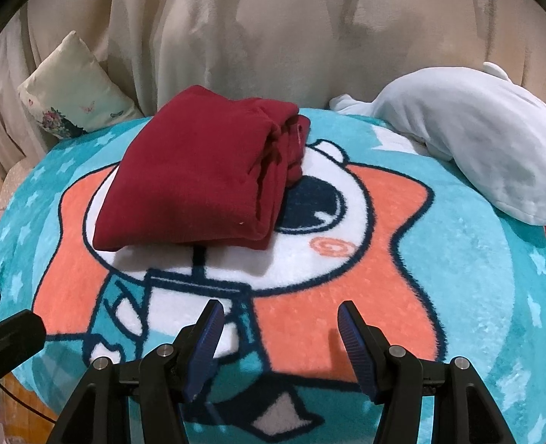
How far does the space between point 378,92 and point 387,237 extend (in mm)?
317

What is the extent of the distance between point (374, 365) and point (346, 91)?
0.444m

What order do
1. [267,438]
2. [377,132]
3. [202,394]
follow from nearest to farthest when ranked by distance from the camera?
[267,438] < [202,394] < [377,132]

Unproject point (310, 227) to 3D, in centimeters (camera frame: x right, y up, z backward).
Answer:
(3.4, -0.5, -21.1)

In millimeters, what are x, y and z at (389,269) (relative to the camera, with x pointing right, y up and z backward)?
(100, -39, -179)

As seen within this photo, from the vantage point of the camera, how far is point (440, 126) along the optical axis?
0.763 feet

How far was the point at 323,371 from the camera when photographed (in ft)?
0.438

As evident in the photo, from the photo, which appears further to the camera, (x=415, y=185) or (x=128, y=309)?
(x=415, y=185)

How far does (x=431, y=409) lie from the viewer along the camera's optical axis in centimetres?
9.8

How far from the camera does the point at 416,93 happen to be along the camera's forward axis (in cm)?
25.1

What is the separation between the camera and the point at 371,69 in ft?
1.060

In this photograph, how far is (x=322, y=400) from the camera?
120 millimetres

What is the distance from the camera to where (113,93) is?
14.23 inches

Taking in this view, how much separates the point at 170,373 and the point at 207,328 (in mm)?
29

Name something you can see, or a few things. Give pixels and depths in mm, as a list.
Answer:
- folded red garment (201, 171): 161 mm

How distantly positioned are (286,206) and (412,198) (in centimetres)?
14.2

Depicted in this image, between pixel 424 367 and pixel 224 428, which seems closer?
pixel 424 367

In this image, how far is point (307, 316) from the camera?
16.0cm
